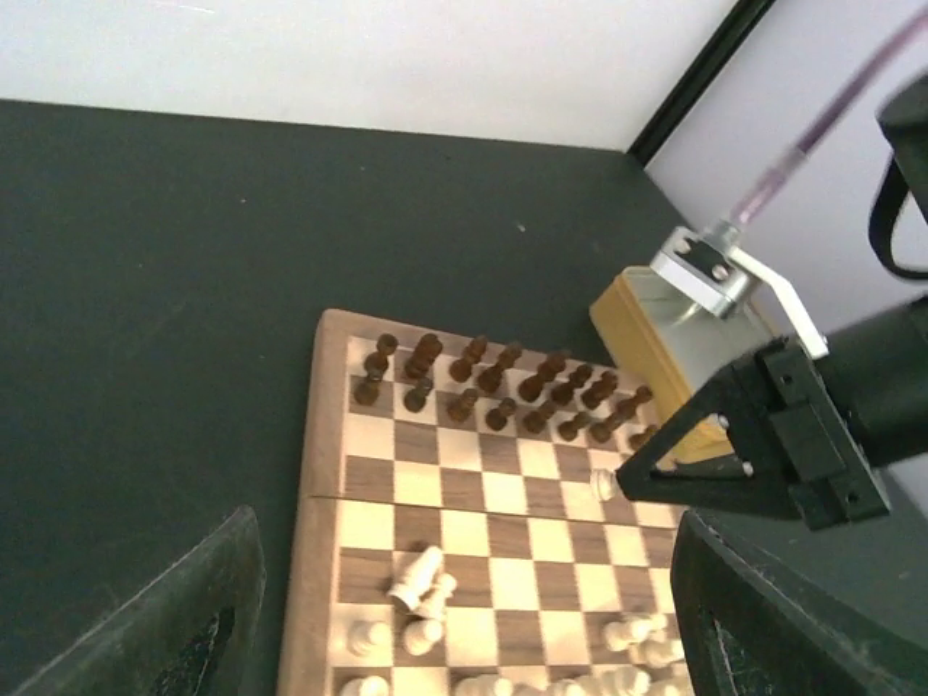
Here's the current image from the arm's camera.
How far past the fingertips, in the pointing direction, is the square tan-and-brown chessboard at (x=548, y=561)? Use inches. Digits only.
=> 7.8
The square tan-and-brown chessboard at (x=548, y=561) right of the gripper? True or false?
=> true
